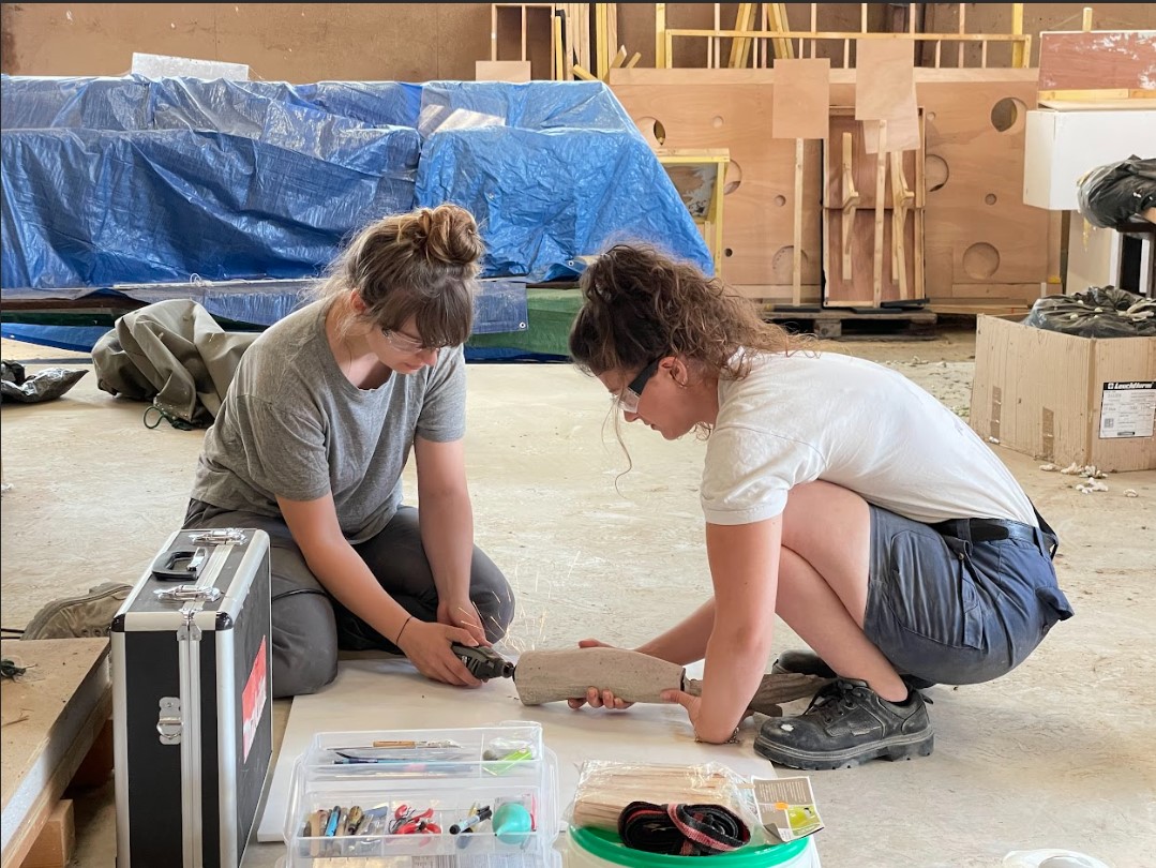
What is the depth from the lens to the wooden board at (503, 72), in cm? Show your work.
Edges: (474, 71), (531, 71)
Real size across the line of sight ≈ 30.9 cm
Apparent size = 531 - 474 = 57 px
Focal length ≈ 1260 px
Distance = focal length × real size / apparent size = 1260 × 30.9 / 57 = 683.1 cm
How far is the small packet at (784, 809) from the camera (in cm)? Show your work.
Edges: (777, 778), (797, 840)
Real size across the line of sight ≈ 8.3 cm
Apparent size = √((797 - 777)² + (840 - 778)²) = 65 px
Distance = focal length × real size / apparent size = 1260 × 8.3 / 65 = 160.9 cm
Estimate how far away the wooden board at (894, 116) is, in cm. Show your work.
Edges: (914, 84), (914, 150)
Real size across the line of sight ≈ 31.0 cm
Apparent size = 150 - 84 = 66 px
Distance = focal length × real size / apparent size = 1260 × 31.0 / 66 = 591.8 cm
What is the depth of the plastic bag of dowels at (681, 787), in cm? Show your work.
Edges: (575, 793), (755, 804)
Real size across the line of sight ≈ 23.4 cm
Apparent size = √((755 - 575)² + (804 - 793)²) = 180 px
Distance = focal length × real size / apparent size = 1260 × 23.4 / 180 = 163.8 cm
